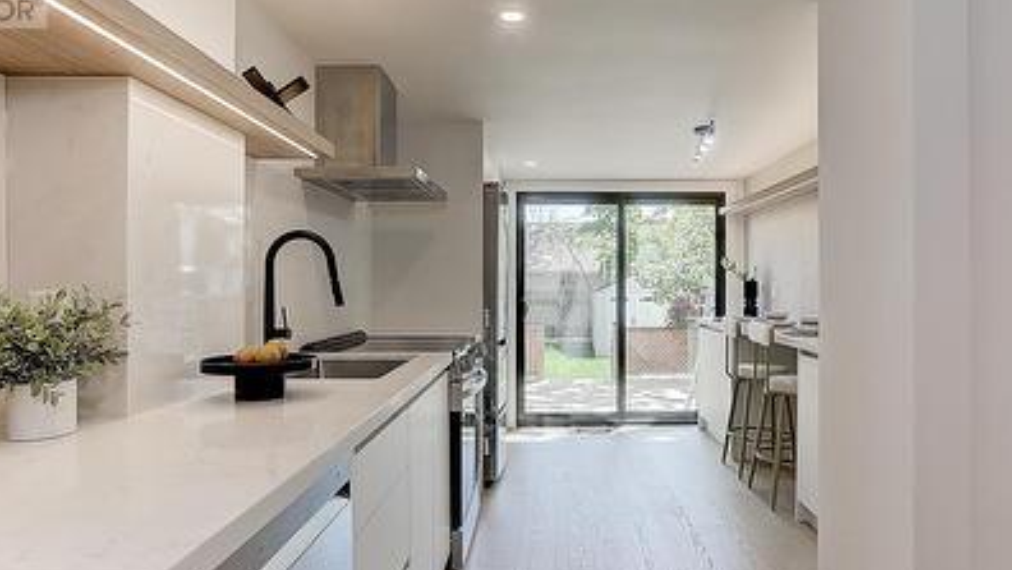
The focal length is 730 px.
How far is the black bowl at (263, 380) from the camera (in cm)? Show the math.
Edges: (199, 370), (312, 367)
Physical size ≈ 29.2 cm
Apparent size = √((312 - 199)² + (370 - 367)²) = 113 px
Depth = focal length · physical size / apparent size = 730 · 29.2 / 113 = 188.6 cm
